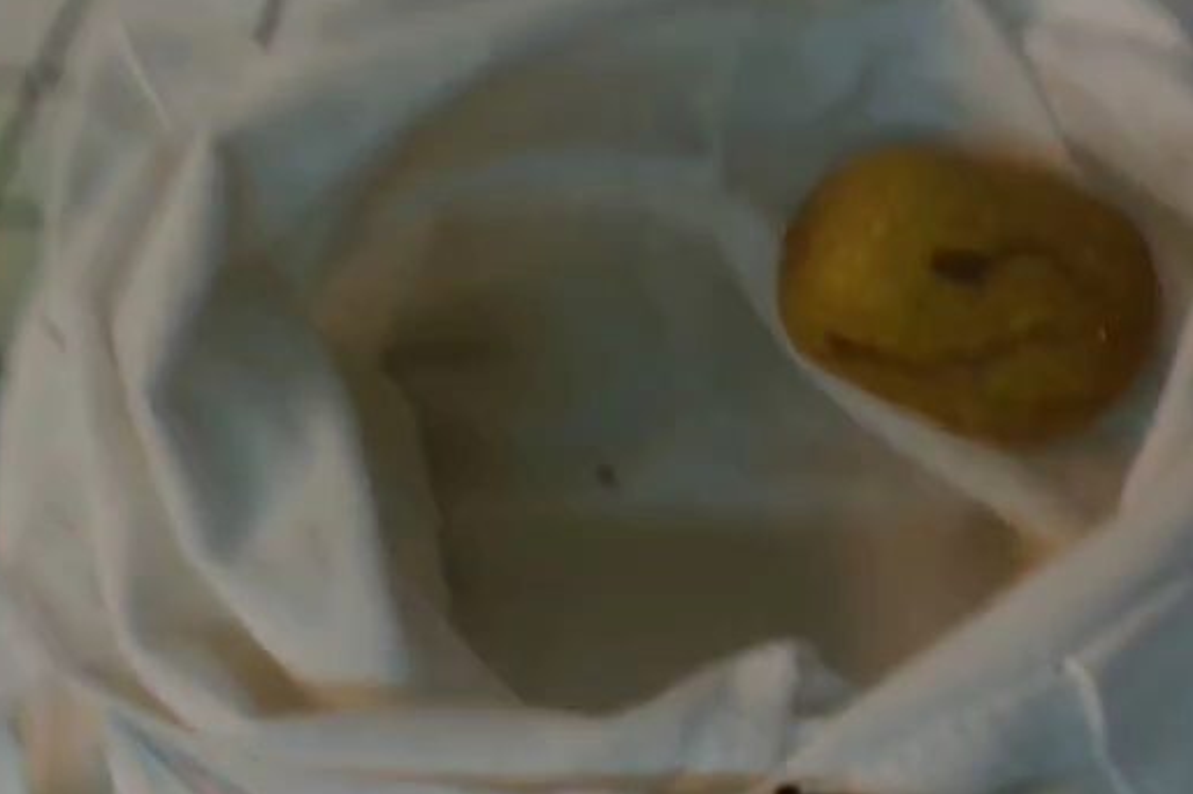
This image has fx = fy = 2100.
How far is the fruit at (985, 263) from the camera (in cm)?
38.9
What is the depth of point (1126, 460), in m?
0.390
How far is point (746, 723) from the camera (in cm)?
30.1
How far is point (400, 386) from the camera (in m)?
0.413
